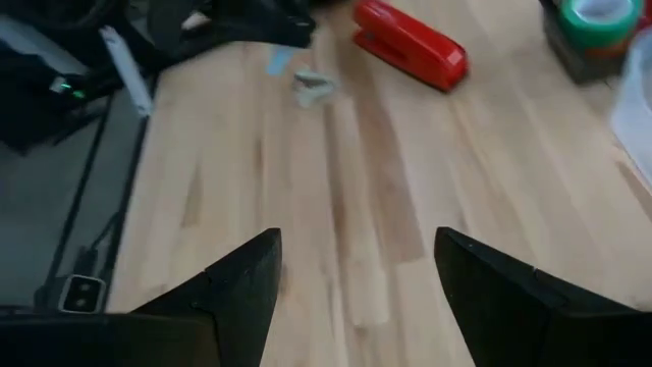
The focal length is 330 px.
**To point directly at the red stapler, which way does the arm need to shift in the wrist camera view, upward or downward?**
Go up to aim at the red stapler.

**How far should the end effector advance along its axis to be level with the red stapler?**
310 mm forward.

**Side offset from my fingertips to the red stapler?**
87 mm right or so.

